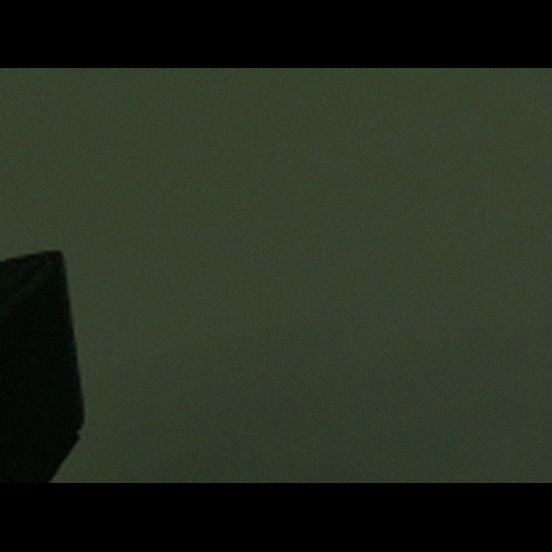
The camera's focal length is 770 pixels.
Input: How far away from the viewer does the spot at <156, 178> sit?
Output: 21.2 cm
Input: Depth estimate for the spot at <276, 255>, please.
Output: 19.6 cm
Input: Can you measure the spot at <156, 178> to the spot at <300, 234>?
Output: 4.3 cm
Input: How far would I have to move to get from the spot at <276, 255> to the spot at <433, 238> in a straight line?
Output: 4.2 cm
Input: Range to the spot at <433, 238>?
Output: 19.8 cm
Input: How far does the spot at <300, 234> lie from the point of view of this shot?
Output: 20.0 cm
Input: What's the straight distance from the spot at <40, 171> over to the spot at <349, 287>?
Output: 8.9 cm
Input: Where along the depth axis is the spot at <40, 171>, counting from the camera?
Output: 21.4 cm
